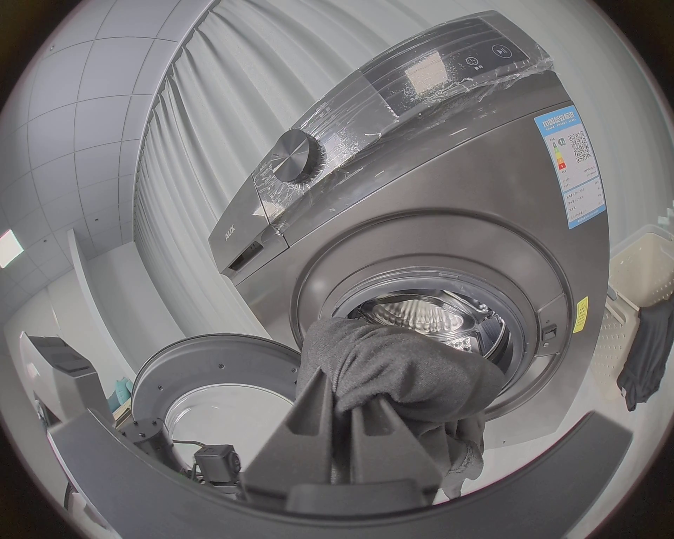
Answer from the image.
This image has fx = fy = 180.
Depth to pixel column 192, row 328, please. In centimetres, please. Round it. Estimated at 220 centimetres.
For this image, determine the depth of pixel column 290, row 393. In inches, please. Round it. It's 12 inches away.
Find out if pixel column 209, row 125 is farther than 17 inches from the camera yes
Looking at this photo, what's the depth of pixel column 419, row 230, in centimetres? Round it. About 18 centimetres.
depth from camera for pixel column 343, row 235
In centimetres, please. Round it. Roughly 21 centimetres from the viewpoint.
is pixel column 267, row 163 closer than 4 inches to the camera no
